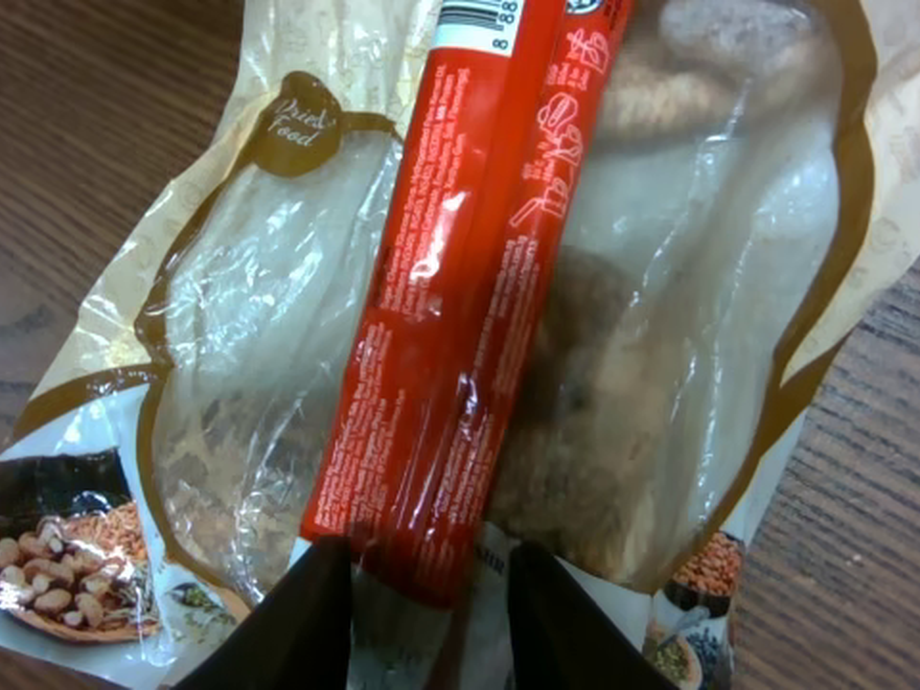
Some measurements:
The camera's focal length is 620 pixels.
> Does the packet at (184, 459) lie closer than 4.4in to the tips of the claw?
yes
